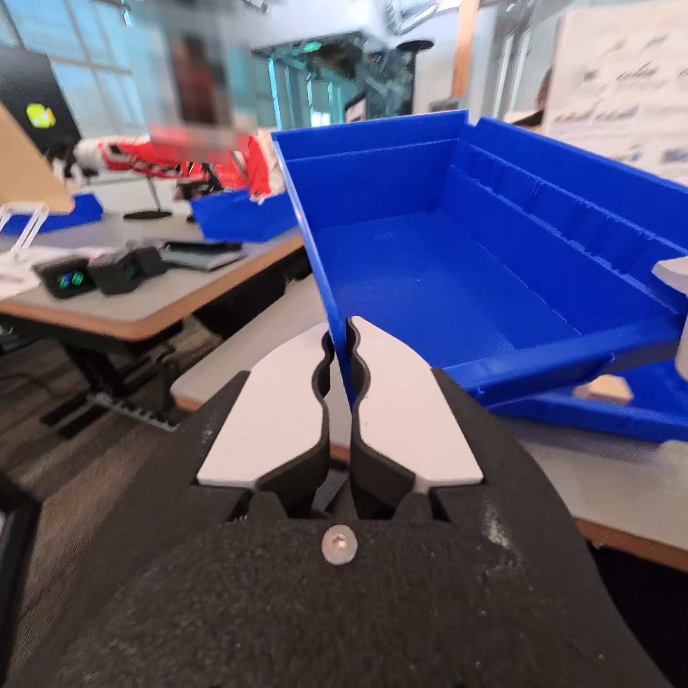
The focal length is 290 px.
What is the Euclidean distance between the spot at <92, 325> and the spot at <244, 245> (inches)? Straight line: 15.6 in.
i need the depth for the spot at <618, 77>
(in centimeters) It's roughly 51.8 cm from the lens.
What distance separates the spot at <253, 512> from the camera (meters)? 0.056 m from the camera.
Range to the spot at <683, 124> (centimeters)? It's 48.6 cm away.
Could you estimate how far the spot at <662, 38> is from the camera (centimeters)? I'd estimate 50.6 cm.
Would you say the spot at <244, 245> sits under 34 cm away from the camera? no
